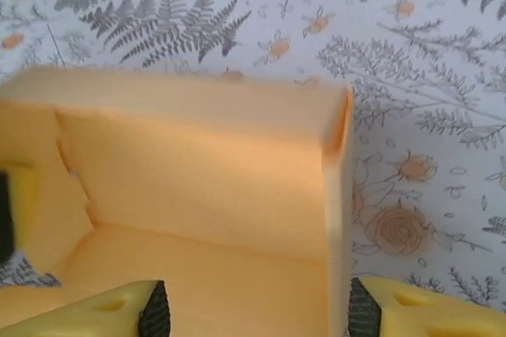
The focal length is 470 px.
Give me the side offset to the paper box seen at (192, 160), measured from the fingertips. [centimeters]
left: 2.6
How far does the TCP still need to travel forward to reach the level of the paper box seen at (192, 160)? [centimeters] Leave out the unit.
10.3
